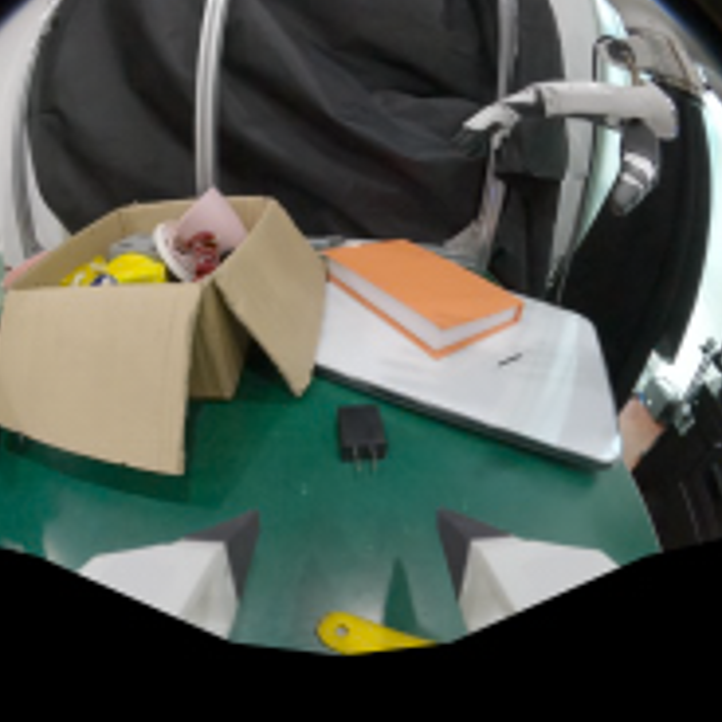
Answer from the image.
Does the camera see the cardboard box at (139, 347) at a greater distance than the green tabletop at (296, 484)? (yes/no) No.
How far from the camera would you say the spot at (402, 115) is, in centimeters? Around 47.3 cm.
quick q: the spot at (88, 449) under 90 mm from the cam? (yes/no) No.
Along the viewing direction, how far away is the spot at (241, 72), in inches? Around 14.2 in.
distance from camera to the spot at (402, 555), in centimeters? Around 20.0 cm.
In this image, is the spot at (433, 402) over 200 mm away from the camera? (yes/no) Yes.
